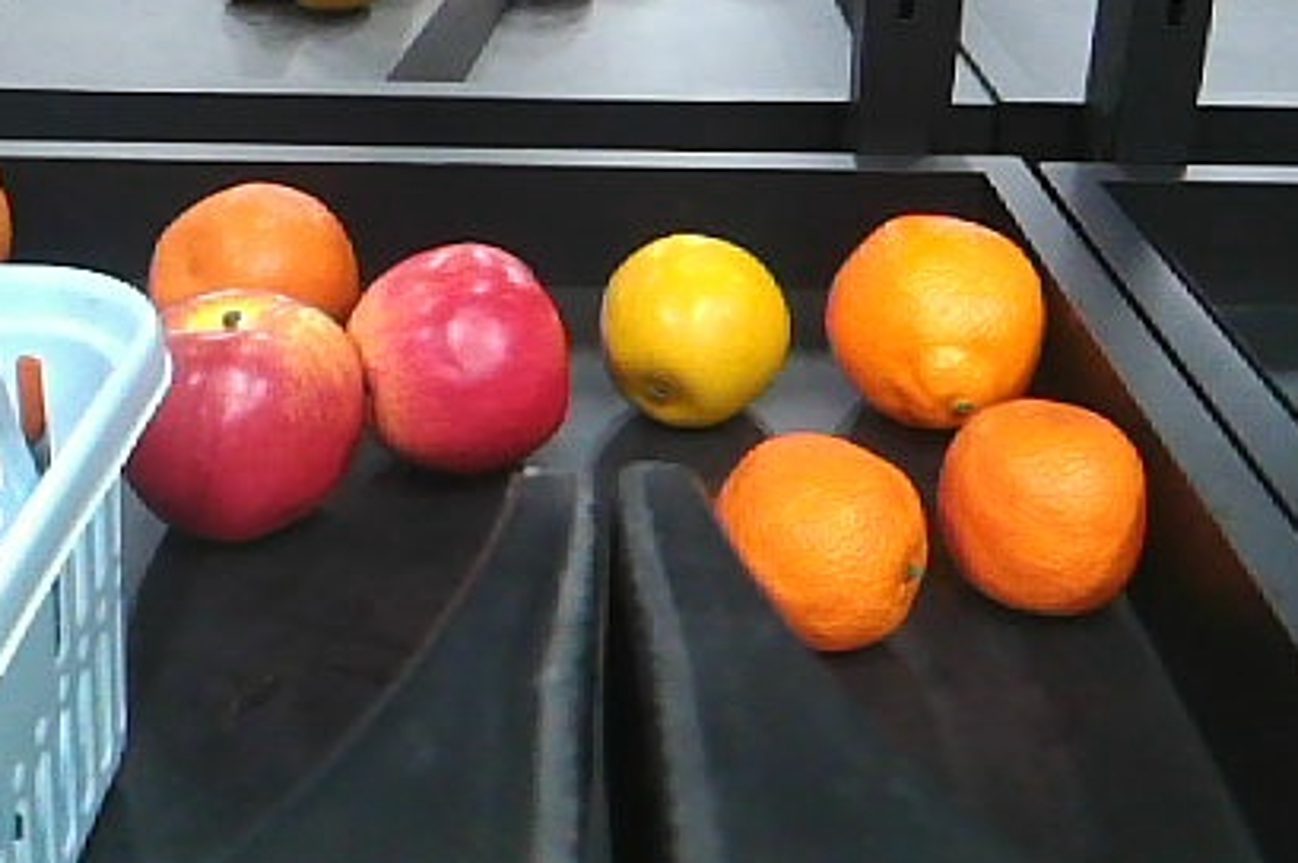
How wide should I open the fingers to get around the lemon?
A) 8.2 centimetres
B) 4.4 centimetres
Answer:
A) 8.2 centimetres
Hey, how wide's the apple at (458, 331)?
A) 13.5 centimetres
B) 8.2 centimetres
Answer:
B) 8.2 centimetres
Please compute the straight-line distance between the lemon at (699, 325) and the apple at (458, 331).
A) 7.4 centimetres
B) 11.1 centimetres
C) 3.3 centimetres
D) 4.9 centimetres
Answer:
B) 11.1 centimetres
